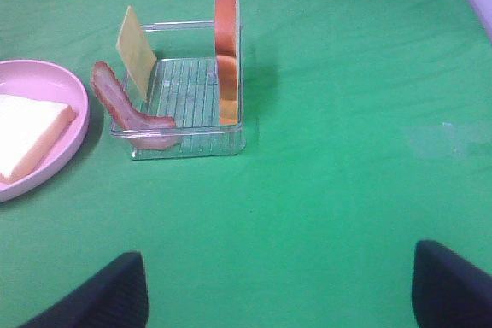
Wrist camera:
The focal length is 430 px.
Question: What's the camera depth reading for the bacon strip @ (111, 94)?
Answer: Approximately 42.9 cm

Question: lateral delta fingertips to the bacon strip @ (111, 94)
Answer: 15.5 cm left

